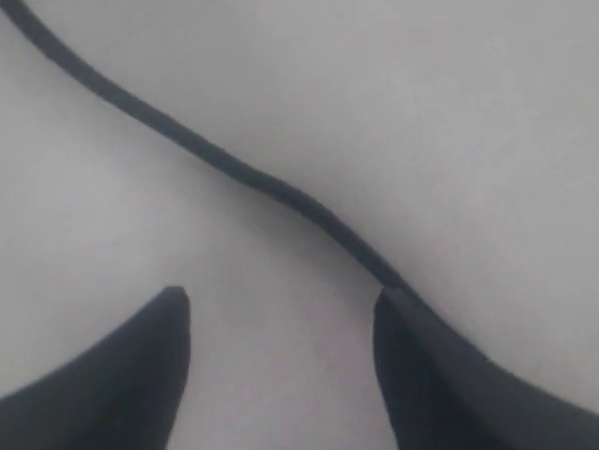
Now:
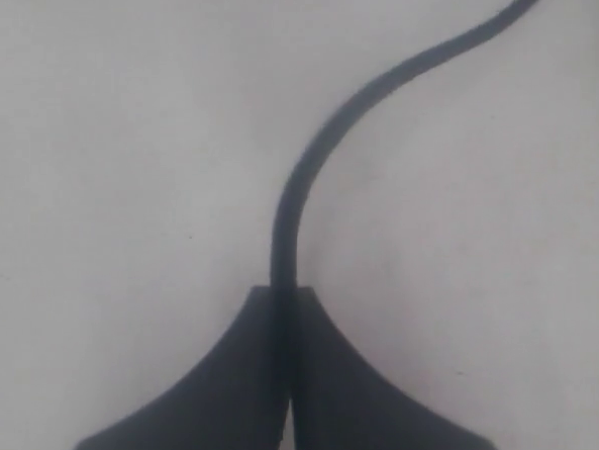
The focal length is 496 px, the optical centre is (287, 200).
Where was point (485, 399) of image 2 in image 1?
out of view
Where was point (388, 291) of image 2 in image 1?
out of view
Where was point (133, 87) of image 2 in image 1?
out of view
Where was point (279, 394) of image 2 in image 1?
on the gripper
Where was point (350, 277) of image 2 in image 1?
out of view
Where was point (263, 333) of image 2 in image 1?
on the gripper
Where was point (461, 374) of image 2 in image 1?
out of view
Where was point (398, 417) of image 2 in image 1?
on the gripper
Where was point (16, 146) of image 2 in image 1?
out of view
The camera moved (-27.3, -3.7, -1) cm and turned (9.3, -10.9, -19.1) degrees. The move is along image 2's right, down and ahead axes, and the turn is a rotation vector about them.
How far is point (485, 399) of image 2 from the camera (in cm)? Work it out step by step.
In image 1: out of view, so can't triangulate
Depth by eye ≈ 19.4 cm
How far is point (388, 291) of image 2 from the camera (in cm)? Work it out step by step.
In image 1: out of view, so can't triangulate
Depth by eye ≈ 20.4 cm
